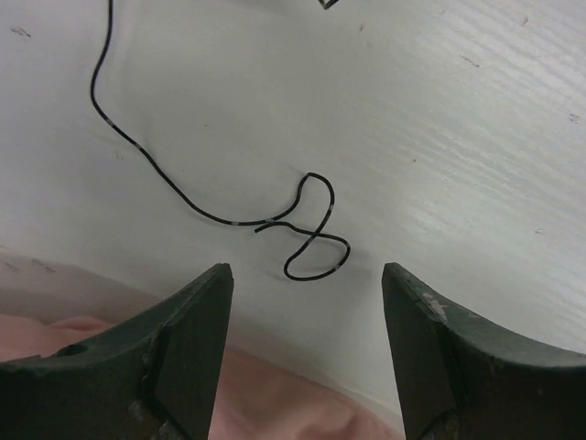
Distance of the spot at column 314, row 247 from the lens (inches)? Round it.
6 inches
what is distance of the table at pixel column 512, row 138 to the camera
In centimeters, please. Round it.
14 centimeters
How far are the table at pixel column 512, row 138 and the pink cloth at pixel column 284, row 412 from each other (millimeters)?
139 millimeters
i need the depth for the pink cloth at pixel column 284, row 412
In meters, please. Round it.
0.16 meters
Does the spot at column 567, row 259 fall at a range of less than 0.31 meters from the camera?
Yes
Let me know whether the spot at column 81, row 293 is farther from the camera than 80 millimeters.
Yes
